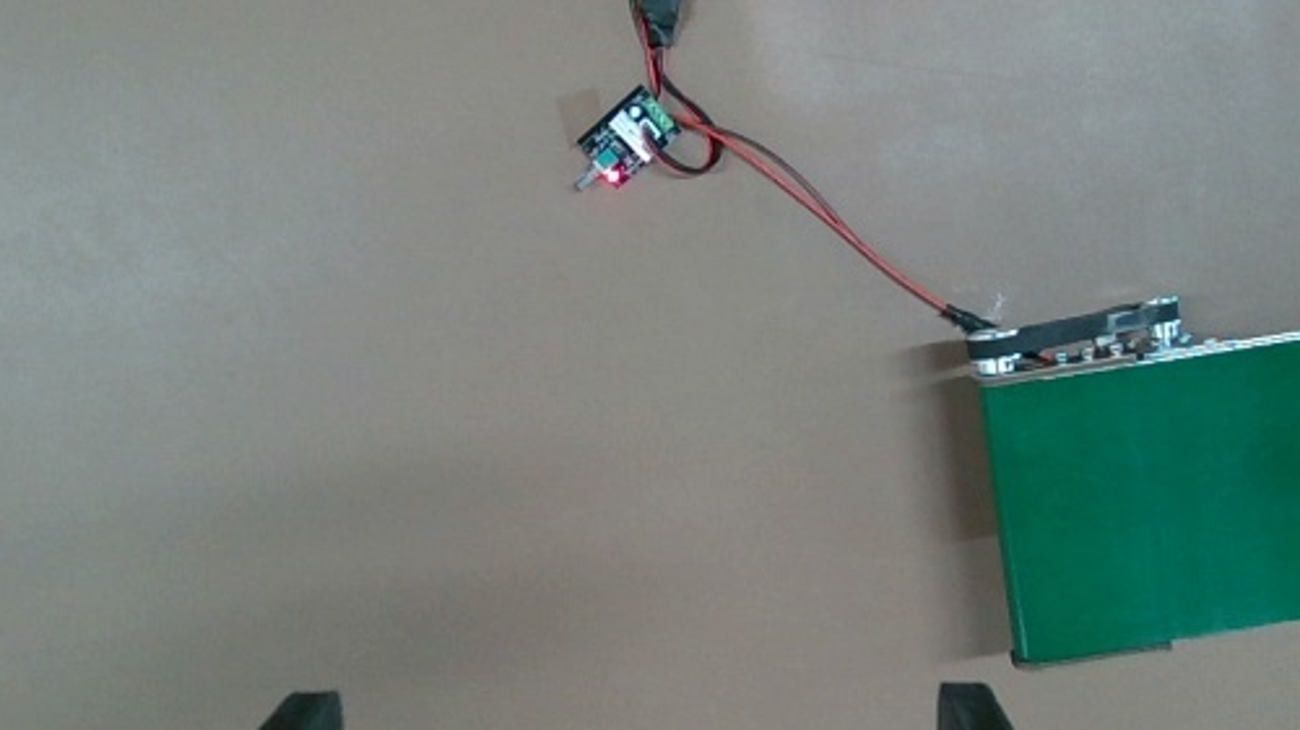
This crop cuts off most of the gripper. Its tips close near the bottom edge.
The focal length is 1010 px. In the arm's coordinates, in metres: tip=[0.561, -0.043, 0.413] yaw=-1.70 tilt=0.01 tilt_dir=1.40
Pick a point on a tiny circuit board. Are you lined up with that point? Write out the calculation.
Tiny circuit board: at (635, 125)
Spot straight below the gripper: (697, 375)
Error right in the picture ≈ -0.031 m
Error up in the picture ≈ 0.142 m
Picture right, in the arm's axes = (cos(yaw), sin(yaw)) = (cos(-1.70), sin(-1.70)) = (-0.129, -0.992)
Picture up, in the arm's axes = (-sin(yaw), cos(yaw)) = (0.992, -0.129)
Move = error right * picture right + error up * picture up = -0.031 * (-0.129, -0.992) + 0.142 * (0.992, -0.129) = (0.145, 0.012) m
Target = tip + move = (0.561, -0.043) + (0.145, 0.012) = (0.706, -0.031) m
Length of the move = sqrt(0.145^2 + 0.012^2) = 0.145 m
Lined up (within 0.02 m)? 0.145 >= 0.02, so no
